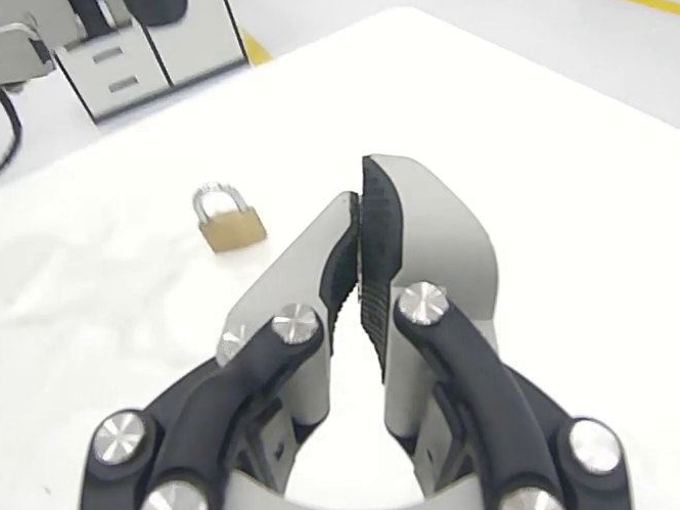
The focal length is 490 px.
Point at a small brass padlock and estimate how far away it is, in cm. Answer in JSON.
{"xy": [231, 230], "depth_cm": 37.9}
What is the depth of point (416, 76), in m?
0.511
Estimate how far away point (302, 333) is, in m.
0.081
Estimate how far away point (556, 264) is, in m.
0.301
